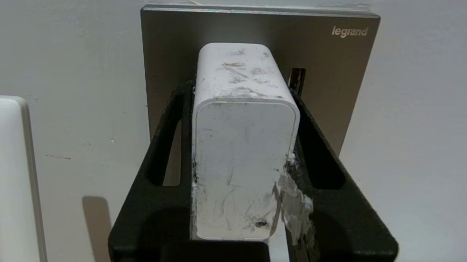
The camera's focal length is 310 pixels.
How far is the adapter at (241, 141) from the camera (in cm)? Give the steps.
True span ≈ 3.0 cm
Endpoints: (192, 140), (295, 143)
Apparent span = √((295 − 192)² + (143 − 140)²) = 103 px
Depth = focal length × true span / apparent span = 310 × 3.0 / 103 = 9.0 cm
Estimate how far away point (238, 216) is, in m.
0.104
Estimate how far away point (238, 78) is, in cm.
9.6
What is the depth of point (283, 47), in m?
0.121
